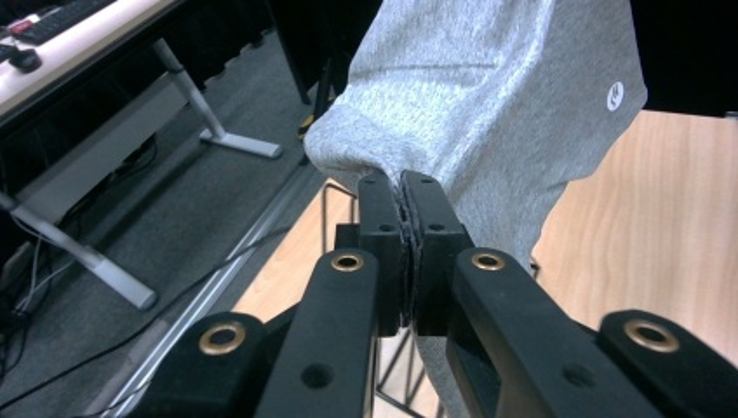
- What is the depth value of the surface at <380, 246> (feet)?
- 0.3 ft
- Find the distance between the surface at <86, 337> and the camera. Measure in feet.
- 4.2 ft
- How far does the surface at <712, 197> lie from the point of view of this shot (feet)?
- 1.4 ft
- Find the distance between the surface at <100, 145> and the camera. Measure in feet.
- 4.5 ft
